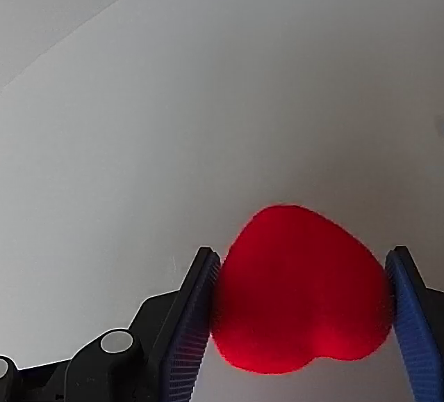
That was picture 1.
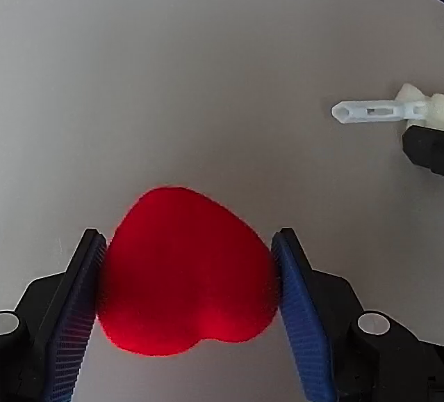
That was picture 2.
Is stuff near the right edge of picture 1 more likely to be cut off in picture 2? No.
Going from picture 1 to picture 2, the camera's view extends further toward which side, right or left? Right.
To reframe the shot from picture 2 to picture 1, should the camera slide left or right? Left.
